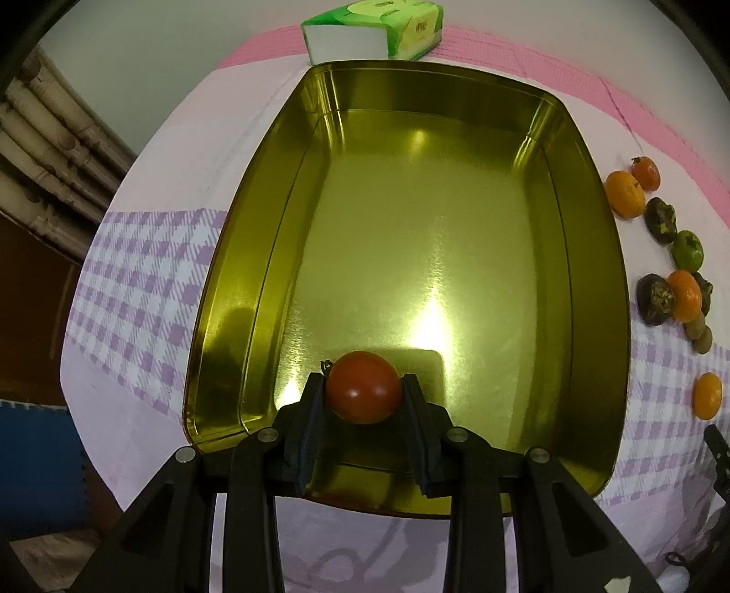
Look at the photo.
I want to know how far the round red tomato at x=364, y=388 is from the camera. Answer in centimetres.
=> 10.2 cm
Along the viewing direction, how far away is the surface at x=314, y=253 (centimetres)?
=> 15.0 cm
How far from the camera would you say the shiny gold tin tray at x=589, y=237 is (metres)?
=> 0.113 m
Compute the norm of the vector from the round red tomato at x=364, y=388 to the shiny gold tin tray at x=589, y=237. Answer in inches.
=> 5.5 in
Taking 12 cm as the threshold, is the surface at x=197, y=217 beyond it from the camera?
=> Yes
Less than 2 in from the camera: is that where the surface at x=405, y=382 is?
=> No
